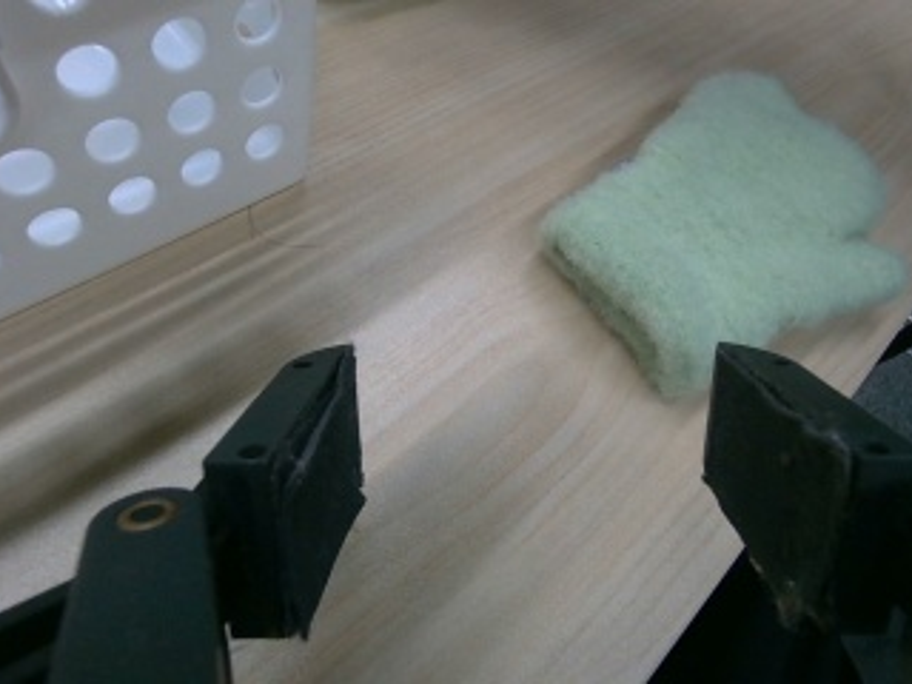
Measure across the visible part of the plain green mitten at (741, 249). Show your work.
True size ≈ 7.3 cm
Edges: (648, 135), (805, 327)
Size in the image = √((805 − 648)² + (327 − 135)²) = 248 px
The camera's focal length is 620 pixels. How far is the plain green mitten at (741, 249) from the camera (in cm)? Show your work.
Distance from the camera = focal length × true size / size in the image = 620 × 7.3 / 248 = 18.2 cm
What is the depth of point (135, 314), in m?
0.134
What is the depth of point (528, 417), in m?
0.145
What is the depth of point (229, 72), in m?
0.115
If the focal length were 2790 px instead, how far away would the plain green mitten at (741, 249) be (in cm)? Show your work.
Distance from the camera = focal length × true size / size in the image = 2790 × 7.3 / 248 = 82.1 cm
